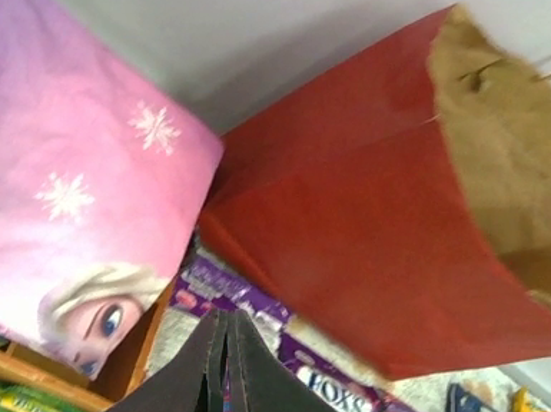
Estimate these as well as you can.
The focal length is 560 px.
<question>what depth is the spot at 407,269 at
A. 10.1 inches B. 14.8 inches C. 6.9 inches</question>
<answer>B.</answer>
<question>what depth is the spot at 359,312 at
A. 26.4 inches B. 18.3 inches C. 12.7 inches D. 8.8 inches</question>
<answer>B.</answer>
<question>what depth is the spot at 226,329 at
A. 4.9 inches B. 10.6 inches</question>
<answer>A.</answer>
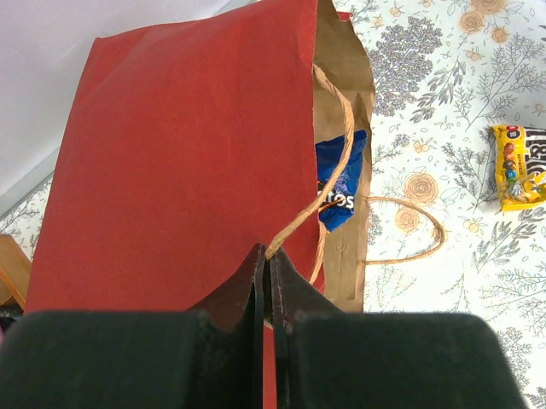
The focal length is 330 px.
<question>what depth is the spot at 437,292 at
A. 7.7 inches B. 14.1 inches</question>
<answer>B.</answer>
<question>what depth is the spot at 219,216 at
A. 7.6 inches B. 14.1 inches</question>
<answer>A.</answer>
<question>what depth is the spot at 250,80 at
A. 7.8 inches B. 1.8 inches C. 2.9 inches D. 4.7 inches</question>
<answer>A.</answer>
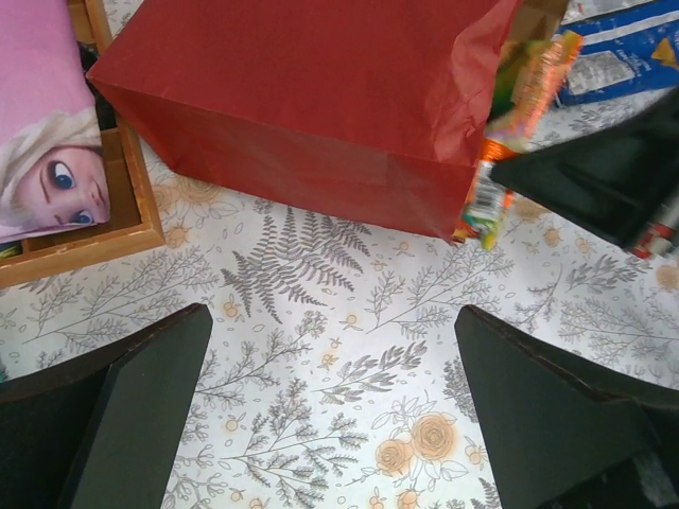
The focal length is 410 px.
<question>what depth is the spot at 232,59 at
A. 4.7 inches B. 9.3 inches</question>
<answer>B.</answer>
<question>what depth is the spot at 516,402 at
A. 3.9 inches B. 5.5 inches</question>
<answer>A.</answer>
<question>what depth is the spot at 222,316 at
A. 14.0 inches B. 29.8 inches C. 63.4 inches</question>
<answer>A.</answer>
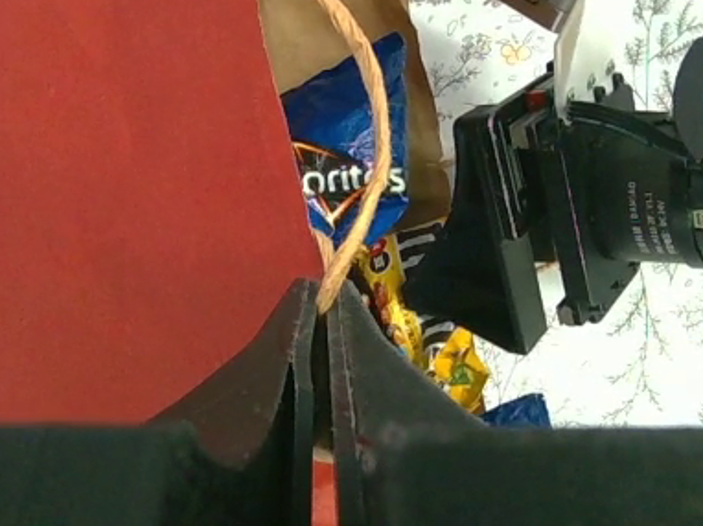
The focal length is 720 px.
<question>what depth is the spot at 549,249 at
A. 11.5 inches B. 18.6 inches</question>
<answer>A.</answer>
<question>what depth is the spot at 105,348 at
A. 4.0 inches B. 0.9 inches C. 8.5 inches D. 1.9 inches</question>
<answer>C.</answer>
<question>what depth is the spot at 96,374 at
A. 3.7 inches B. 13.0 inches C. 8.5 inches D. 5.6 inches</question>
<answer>C.</answer>
